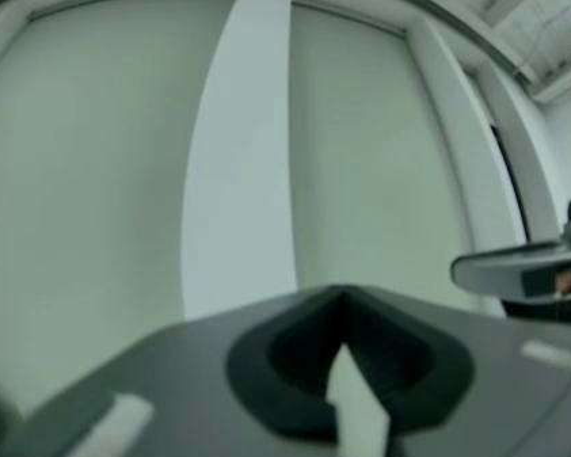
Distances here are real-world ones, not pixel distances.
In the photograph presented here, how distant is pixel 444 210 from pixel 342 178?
1.478ft

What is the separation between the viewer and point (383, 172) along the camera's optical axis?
622mm

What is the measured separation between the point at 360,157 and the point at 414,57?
0.903m

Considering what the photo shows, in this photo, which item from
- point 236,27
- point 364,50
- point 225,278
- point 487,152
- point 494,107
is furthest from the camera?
point 494,107

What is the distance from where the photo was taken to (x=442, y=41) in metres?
0.601

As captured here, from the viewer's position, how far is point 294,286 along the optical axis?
38.4 centimetres

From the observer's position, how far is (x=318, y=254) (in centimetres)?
55.8

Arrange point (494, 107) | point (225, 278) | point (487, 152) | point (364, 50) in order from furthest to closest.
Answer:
point (494, 107) > point (364, 50) > point (487, 152) > point (225, 278)

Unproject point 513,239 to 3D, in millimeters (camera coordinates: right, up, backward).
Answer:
(822, -93, -477)

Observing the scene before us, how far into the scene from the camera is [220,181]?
0.390 metres

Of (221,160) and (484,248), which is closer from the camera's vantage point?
(221,160)

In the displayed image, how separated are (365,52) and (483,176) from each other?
32.20 inches

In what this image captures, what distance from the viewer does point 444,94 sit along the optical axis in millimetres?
656

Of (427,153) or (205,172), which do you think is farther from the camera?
(427,153)

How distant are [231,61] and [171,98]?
0.784ft

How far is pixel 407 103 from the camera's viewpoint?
694 millimetres

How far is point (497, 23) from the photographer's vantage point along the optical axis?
0.493 meters

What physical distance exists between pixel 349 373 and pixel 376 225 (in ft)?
1.445

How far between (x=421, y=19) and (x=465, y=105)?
2.322 feet

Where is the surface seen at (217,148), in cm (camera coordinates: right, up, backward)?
(-14.2, 15.4, -39.6)

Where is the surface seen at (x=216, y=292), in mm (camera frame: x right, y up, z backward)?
(-120, -110, -362)

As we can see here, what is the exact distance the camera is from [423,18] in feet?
2.034

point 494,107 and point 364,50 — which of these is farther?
point 494,107
